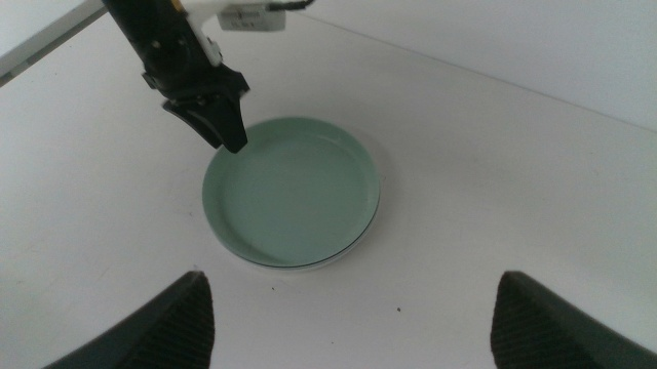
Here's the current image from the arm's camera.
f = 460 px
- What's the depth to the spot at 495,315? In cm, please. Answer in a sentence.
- The spot at 495,315 lies at roughly 12 centimetres from the camera.
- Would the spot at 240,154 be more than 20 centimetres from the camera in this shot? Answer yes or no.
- Yes.
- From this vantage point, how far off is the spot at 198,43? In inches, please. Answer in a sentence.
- From the lens, the spot at 198,43 is about 16 inches away.
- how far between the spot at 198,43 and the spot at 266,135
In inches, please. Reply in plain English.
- Straight-line distance, the spot at 198,43 to the spot at 266,135: 6 inches.
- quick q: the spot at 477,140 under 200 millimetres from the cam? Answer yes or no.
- No.
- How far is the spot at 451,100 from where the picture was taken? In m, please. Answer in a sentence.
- The spot at 451,100 appears at a camera distance of 0.58 metres.
